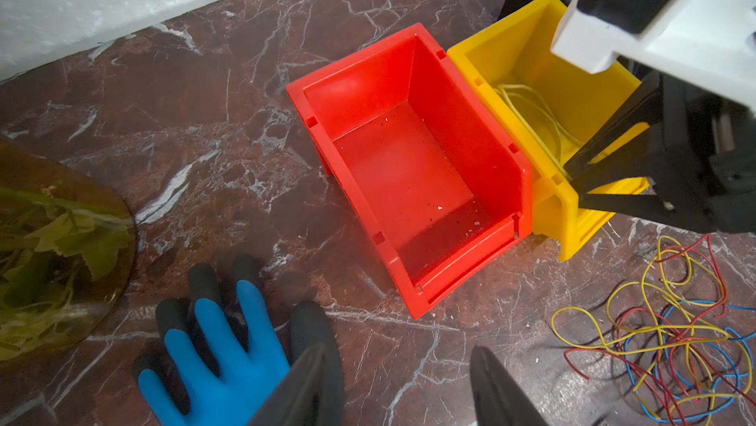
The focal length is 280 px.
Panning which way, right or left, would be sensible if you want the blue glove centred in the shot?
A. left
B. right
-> A
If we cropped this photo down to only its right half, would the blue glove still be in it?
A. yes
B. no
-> B
